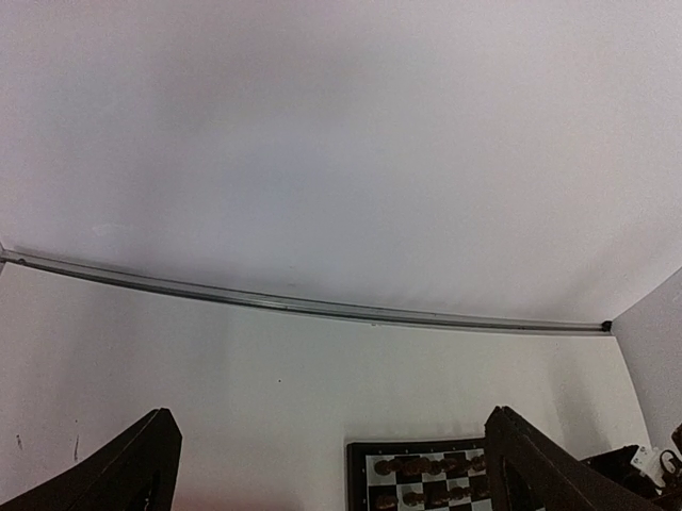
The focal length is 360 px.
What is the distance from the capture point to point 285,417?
1.123 feet

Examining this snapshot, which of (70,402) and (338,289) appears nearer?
(70,402)

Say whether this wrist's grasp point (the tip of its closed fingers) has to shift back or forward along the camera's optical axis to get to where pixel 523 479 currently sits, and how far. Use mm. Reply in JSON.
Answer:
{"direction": "back", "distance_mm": 24}

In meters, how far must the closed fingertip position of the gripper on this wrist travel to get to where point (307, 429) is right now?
0.28

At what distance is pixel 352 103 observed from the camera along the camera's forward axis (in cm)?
25.8

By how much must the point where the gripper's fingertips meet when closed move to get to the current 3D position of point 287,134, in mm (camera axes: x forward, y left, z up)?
(182, 34, 143)

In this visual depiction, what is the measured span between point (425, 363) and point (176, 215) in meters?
0.34

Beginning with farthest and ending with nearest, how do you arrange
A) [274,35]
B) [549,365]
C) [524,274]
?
1. [549,365]
2. [524,274]
3. [274,35]

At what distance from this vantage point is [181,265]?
390mm

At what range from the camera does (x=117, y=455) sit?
0.212 feet

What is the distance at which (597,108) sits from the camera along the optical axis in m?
0.26

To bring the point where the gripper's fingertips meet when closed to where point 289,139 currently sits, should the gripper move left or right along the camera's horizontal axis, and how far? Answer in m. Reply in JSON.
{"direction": "left", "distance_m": 0.033}

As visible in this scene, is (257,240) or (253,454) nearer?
(253,454)

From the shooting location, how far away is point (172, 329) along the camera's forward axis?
36.0 cm

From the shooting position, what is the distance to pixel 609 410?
492 millimetres

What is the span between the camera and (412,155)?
29.9 centimetres

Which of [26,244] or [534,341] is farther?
[534,341]

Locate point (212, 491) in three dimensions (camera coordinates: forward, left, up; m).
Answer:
(0.271, 0.109, -0.222)

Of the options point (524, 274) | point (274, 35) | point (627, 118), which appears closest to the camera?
point (274, 35)

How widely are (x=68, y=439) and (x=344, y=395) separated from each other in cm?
29.4

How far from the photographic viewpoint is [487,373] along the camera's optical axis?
46.3 cm

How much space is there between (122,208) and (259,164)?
150 millimetres

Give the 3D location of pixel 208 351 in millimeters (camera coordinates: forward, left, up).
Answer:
(360, 130, -108)

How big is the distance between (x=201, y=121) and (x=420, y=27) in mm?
176

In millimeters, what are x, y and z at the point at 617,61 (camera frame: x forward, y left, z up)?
(218, -250, 164)

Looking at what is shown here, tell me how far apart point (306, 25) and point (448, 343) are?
0.42 metres

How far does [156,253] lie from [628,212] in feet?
1.96
